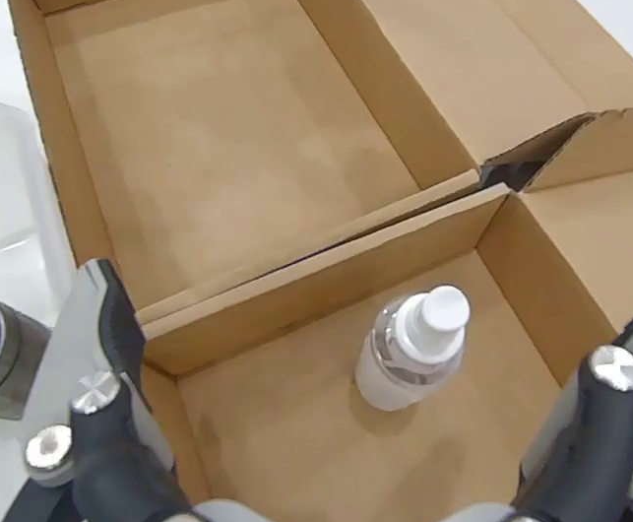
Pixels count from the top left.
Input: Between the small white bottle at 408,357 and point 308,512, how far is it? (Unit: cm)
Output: Around 13.1 cm.
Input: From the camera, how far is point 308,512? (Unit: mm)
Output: Around 252 mm.
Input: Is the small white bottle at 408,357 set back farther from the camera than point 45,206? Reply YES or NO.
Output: NO.
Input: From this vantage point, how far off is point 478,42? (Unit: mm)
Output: Around 345 mm.
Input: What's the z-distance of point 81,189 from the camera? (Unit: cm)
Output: Around 29.9 cm.
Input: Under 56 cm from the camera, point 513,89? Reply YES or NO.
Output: YES.
